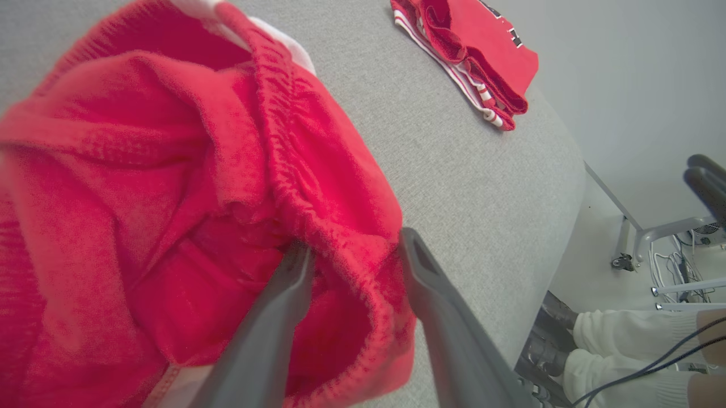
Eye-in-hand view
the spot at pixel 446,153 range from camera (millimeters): 259
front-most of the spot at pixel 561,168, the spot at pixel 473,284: spot at pixel 473,284
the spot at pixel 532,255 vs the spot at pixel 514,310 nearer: spot at pixel 514,310
